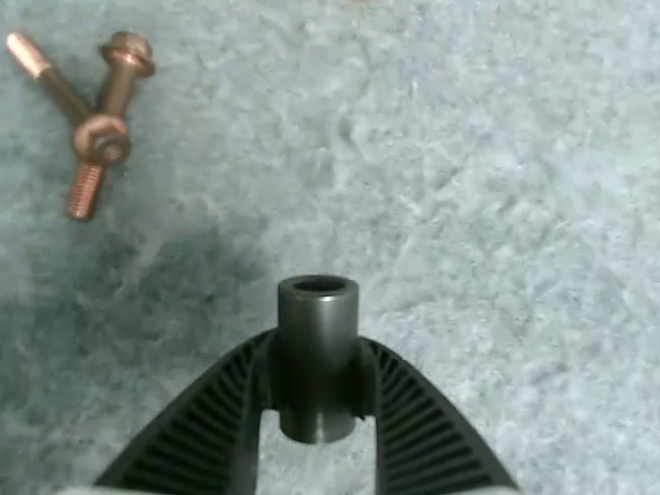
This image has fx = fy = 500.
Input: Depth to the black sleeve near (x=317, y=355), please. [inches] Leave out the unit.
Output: 4.3
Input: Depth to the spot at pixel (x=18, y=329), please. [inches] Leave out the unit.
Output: 6.8
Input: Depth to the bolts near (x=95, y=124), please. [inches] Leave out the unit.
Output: 6.8
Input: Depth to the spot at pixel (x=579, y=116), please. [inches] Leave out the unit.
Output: 8.8
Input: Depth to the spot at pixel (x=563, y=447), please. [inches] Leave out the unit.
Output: 7.1
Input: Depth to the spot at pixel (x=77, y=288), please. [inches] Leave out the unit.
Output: 7.1
